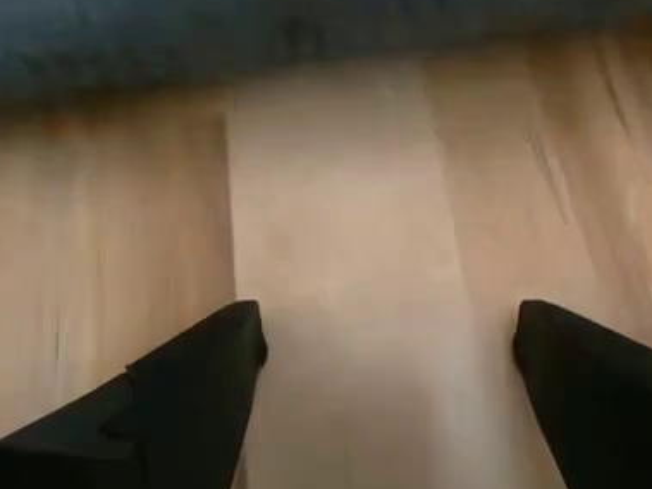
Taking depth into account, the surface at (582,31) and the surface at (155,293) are 114 millimetres apart.
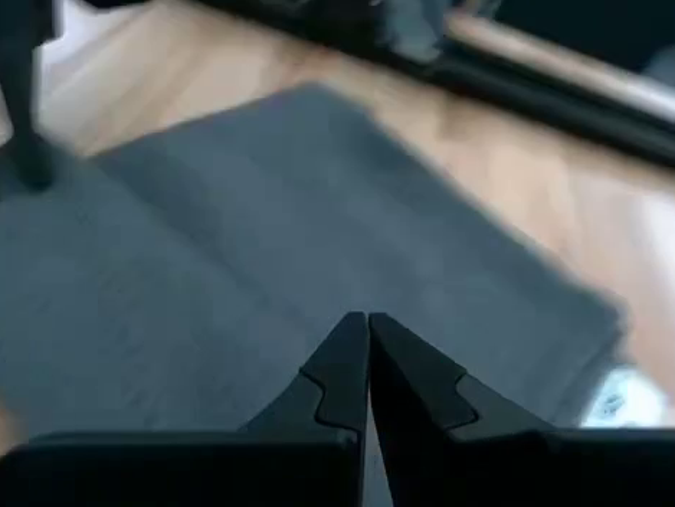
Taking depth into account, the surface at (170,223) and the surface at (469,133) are 234 millimetres apart.
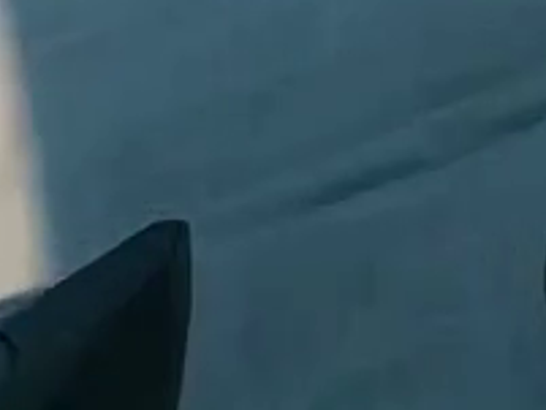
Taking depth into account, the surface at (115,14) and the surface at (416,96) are 63 millimetres apart.
